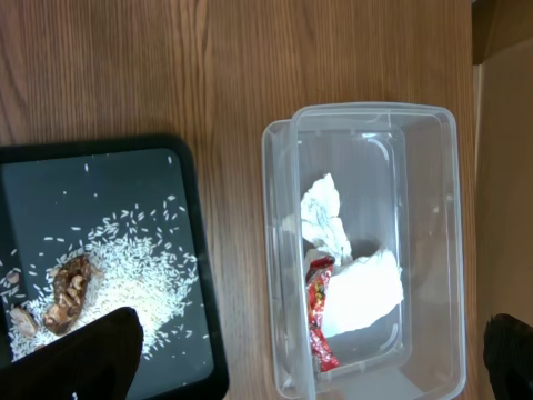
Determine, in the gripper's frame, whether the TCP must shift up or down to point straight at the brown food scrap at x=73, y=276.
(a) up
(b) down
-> (b)
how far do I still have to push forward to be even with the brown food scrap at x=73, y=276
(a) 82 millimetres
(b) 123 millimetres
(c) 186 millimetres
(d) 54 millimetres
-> (c)
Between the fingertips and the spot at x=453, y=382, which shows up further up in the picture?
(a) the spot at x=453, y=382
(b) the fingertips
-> (b)
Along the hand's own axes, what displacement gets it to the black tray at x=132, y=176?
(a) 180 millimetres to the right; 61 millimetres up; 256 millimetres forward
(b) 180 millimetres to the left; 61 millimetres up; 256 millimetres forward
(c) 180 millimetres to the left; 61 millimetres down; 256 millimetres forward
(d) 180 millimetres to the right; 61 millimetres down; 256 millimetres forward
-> (c)
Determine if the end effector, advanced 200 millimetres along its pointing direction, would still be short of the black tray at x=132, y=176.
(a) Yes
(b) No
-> (a)
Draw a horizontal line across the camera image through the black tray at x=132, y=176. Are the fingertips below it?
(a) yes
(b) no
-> (a)
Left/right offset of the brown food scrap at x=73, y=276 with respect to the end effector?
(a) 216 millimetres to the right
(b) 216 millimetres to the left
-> (b)
